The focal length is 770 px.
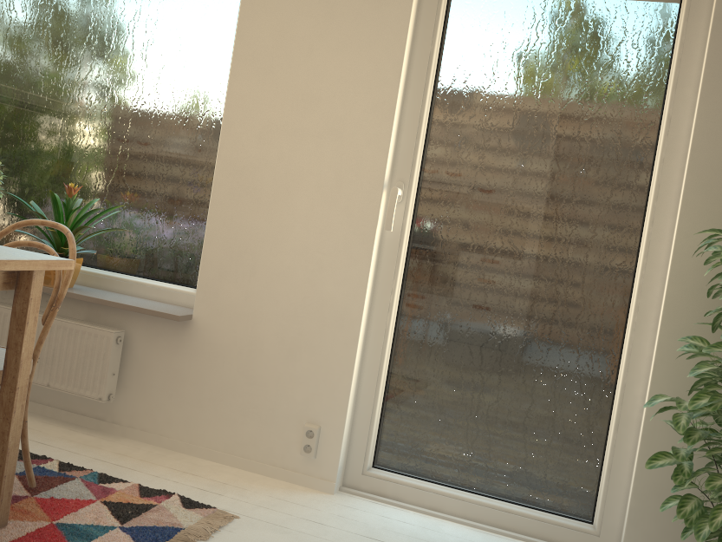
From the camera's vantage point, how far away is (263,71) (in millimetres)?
2857

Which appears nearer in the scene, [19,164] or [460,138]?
[460,138]

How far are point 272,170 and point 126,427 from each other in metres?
1.17

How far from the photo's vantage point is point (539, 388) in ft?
8.78

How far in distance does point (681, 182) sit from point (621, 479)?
1.00 m

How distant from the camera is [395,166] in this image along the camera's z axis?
2789mm

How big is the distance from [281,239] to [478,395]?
2.99 feet

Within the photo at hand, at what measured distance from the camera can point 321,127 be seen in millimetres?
2788

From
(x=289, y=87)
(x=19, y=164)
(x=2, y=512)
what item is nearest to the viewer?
(x=2, y=512)

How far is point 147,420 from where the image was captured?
3024 millimetres

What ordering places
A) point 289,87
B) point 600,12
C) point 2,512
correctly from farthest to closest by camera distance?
point 289,87, point 600,12, point 2,512

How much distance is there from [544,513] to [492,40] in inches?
65.6

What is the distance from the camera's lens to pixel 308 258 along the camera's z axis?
111 inches

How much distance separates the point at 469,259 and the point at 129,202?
4.83 ft

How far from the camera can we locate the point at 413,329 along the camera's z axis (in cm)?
281

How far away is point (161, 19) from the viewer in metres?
3.19

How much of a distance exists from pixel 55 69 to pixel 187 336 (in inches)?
53.9

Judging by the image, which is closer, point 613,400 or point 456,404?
point 613,400

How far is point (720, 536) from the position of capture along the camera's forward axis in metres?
1.99

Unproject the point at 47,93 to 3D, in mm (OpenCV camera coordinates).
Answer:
(-1378, -781, 3369)

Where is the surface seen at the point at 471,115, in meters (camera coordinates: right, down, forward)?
(0.40, -0.56, 2.74)

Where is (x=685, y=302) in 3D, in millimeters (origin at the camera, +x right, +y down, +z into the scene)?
(1024, 98, 2419)

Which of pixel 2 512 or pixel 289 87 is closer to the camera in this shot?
pixel 2 512
